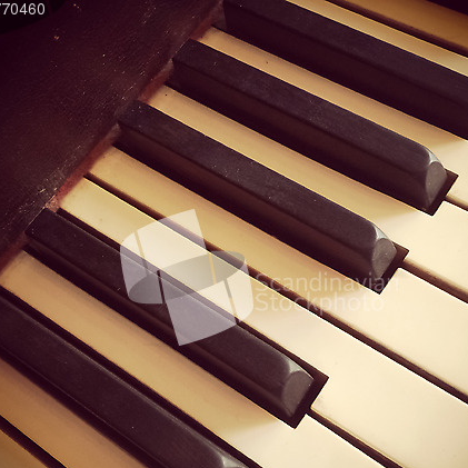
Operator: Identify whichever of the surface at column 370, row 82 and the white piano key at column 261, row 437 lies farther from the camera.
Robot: The surface at column 370, row 82.
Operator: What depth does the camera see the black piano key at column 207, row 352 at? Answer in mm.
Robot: 206 millimetres.
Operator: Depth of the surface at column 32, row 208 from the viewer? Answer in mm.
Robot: 227 millimetres.
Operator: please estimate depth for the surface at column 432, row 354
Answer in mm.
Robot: 209 millimetres.
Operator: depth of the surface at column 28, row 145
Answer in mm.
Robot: 219 millimetres.
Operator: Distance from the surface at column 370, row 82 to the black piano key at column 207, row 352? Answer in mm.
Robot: 102 millimetres.
